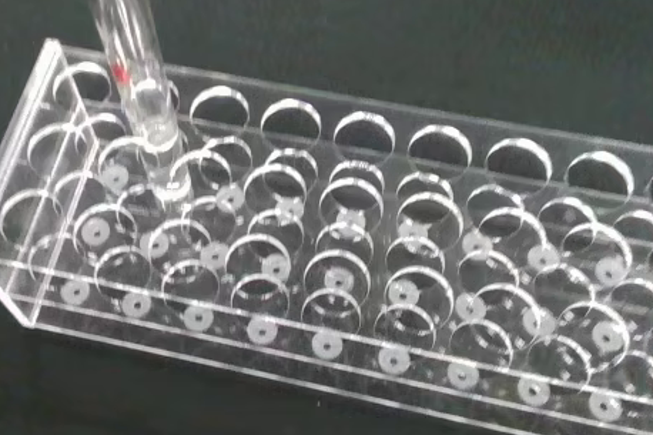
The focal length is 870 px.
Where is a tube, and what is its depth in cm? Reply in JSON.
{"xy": [127, 44], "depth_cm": 24.6}
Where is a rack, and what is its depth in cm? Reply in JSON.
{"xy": [377, 285], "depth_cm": 32.2}
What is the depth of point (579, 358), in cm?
30.6
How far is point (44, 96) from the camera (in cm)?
29.7
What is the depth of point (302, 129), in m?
0.342
